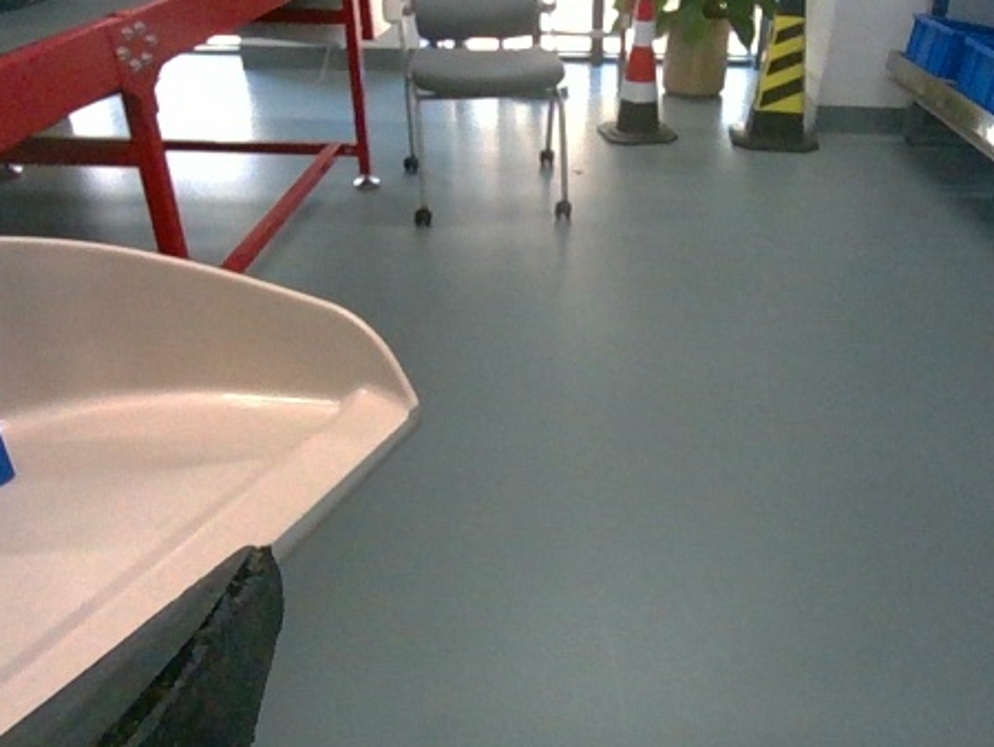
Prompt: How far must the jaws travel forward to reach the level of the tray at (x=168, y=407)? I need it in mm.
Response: 167 millimetres more.

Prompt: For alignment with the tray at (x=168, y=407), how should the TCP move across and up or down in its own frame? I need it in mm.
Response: The alignment correction needed for the tray at (x=168, y=407) in the gripper's frame is 139 millimetres left and 82 millimetres down.

